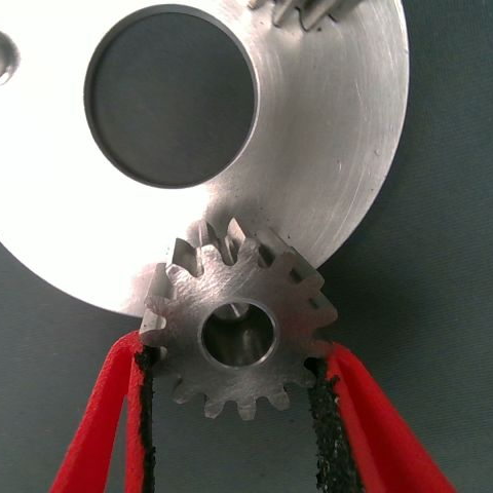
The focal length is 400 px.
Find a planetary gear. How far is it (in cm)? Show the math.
Location: (241, 330)
Opposite edges: (153, 281), (309, 357)
Apparent size = √((309 − 153)² + (357 − 281)²) = 174 px
Real size ≈ 3.8 cm
Distance from the camera = focal length × real size ÷ apparent size = 400 × 3.8 ÷ 174 = 8.7 cm
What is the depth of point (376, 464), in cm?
6.9
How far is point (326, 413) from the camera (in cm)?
8.0
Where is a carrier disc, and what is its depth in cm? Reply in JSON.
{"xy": [339, 153], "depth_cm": 11.0}
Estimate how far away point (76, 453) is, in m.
0.063
